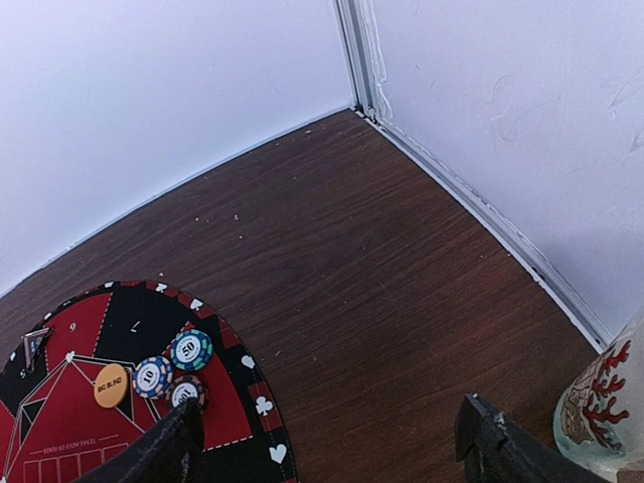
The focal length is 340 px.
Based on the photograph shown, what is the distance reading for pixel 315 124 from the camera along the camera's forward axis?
497mm

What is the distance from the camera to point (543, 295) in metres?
0.25

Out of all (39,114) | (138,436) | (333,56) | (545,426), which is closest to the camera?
(545,426)

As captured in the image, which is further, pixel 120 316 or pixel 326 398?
pixel 120 316

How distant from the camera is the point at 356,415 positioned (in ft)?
0.75

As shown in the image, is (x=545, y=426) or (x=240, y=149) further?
(x=240, y=149)

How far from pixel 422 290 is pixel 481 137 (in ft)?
0.62

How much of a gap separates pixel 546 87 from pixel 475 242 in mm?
157

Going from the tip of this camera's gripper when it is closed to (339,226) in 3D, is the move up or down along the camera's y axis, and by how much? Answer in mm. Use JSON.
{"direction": "up", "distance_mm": 66}

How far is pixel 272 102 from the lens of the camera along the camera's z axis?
1.583ft

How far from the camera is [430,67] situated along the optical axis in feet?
1.18

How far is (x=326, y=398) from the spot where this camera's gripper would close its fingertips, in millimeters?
164

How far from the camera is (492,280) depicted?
0.894ft

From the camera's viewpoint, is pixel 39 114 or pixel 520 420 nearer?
pixel 520 420

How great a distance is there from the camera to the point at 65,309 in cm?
36.3

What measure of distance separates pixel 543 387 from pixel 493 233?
0.500 feet

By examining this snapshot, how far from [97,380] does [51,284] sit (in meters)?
0.24

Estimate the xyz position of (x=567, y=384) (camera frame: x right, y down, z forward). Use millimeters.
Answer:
(182, 111, 198)

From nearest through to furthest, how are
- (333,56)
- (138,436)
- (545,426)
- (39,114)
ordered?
(545,426) → (138,436) → (39,114) → (333,56)

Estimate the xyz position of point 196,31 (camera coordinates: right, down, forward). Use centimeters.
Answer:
(-17.1, -27.1, 37.0)

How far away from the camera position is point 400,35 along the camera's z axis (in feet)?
1.23

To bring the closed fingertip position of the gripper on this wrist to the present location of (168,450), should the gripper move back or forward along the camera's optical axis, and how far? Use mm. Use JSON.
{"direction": "back", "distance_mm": 25}

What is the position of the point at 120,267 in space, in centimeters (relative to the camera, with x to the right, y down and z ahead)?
(-27.2, 3.8, 39.3)

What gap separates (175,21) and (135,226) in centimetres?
28.9

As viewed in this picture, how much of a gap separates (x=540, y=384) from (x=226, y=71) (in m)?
0.51

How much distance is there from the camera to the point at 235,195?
42.7cm

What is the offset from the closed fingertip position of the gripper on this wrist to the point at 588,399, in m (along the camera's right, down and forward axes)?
(0.141, 0.034, 0.042)
